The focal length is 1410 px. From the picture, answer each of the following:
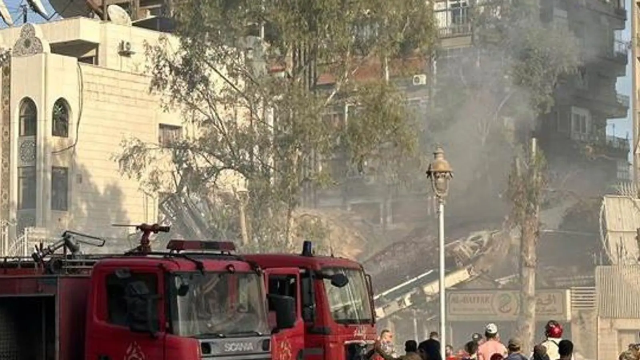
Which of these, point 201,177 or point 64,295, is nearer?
point 64,295

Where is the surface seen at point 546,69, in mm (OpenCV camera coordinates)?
(9843, -4795, 61219)

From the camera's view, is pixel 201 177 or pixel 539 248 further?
pixel 539 248

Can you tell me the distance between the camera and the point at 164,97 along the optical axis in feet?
165

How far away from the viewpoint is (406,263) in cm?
5612

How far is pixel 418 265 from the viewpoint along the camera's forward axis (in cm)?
5566

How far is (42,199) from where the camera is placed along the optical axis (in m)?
49.0

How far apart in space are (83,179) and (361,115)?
1557 centimetres

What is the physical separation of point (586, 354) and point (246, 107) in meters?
16.7

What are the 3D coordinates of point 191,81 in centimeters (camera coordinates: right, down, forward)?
(-381, -294, 4178)

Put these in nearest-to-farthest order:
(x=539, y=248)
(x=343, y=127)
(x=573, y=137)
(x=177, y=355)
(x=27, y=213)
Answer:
(x=177, y=355) → (x=343, y=127) → (x=27, y=213) → (x=539, y=248) → (x=573, y=137)

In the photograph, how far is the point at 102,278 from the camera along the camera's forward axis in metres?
15.2

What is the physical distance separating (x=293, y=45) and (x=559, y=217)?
908 inches

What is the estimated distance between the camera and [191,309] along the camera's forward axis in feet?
48.2

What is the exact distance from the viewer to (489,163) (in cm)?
6084

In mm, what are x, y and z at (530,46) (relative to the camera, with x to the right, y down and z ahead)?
(9286, -5893, 62156)

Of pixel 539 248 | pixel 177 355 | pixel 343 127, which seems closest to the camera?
pixel 177 355

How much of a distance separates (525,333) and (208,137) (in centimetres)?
1442

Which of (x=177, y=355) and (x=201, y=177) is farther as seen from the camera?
(x=201, y=177)

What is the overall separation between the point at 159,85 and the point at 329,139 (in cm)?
623

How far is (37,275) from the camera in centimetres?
1576

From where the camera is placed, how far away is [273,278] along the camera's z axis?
18.7 m

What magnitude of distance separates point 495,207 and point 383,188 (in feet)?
25.9
